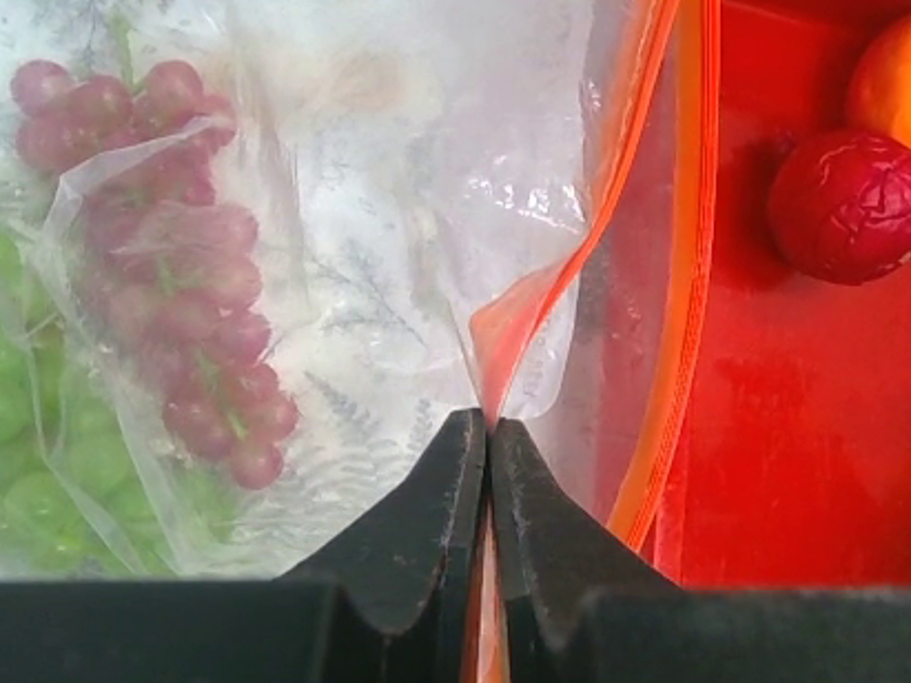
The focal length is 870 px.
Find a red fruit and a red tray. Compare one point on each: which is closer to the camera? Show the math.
Red fruit: pixel (850, 196), depth: about 34.7 cm
Red tray: pixel (845, 400), depth: about 41.8 cm
Compare the depths: 34.7 < 41.8
Answer: red fruit
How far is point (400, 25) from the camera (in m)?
0.330
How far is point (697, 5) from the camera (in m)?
0.303
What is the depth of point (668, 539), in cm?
29.7
